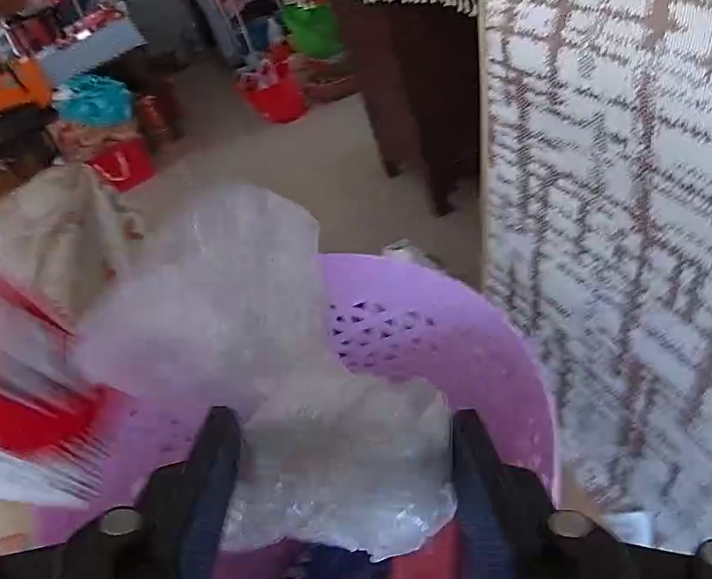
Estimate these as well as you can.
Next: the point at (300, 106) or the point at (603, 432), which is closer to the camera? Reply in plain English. Between the point at (300, 106) and the point at (603, 432), the lens is nearest to the point at (603, 432).
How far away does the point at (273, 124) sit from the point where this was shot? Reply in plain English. The camera is separated from the point at (273, 124) by 102.8 inches.
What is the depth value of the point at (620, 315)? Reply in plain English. From where the picture was taken, the point at (620, 315) is about 14.3 inches away.
